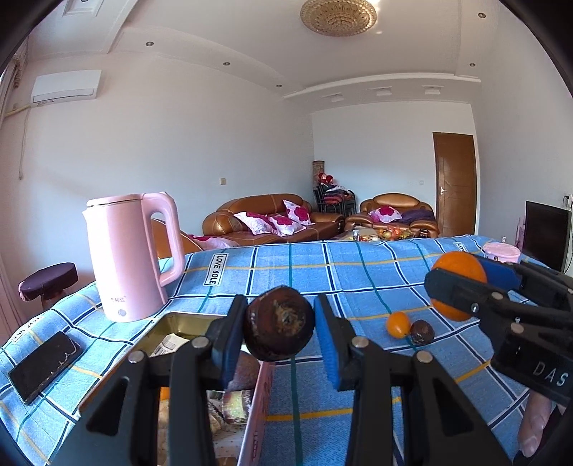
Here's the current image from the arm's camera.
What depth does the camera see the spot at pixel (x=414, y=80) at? I'd say 2.26 meters.
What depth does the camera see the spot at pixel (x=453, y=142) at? I'd say 2.84 meters.
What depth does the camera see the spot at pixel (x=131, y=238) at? I'd say 0.30 meters.
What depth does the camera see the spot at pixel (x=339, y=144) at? I'd say 4.16 meters.
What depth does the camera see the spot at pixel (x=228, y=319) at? I'd say 0.09 meters.
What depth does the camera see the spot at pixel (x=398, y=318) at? I'd say 0.25 meters.
